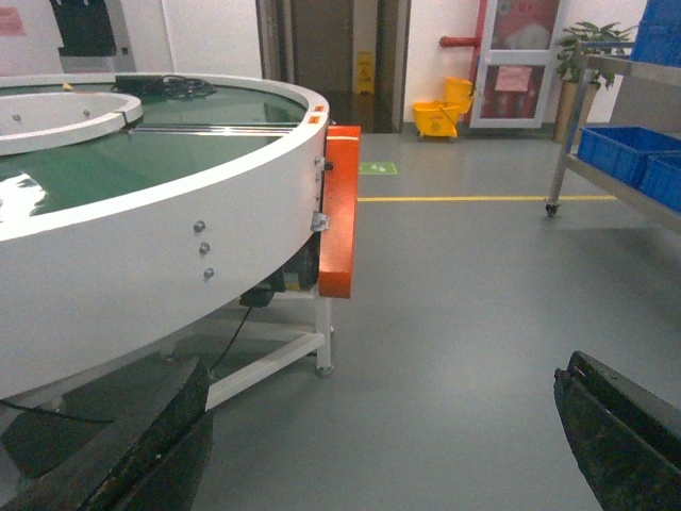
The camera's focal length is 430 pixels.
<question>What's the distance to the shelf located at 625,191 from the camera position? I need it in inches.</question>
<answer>The camera is 77.5 in from the shelf located at 625,191.</answer>
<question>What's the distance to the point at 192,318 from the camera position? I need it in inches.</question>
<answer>The camera is 29.3 in from the point at 192,318.</answer>
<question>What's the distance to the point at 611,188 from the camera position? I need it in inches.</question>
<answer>The camera is 81.0 in from the point at 611,188.</answer>
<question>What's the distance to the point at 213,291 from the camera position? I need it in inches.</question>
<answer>The camera is 30.0 in from the point at 213,291.</answer>
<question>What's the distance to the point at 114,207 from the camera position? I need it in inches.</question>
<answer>The camera is 24.0 in from the point at 114,207.</answer>
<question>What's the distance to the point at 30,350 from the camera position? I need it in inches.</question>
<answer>The camera is 23.0 in from the point at 30,350.</answer>
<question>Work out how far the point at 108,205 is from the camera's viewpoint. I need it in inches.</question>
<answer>Close to 24.2 in.</answer>
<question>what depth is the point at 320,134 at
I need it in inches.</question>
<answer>Around 40.1 in.</answer>
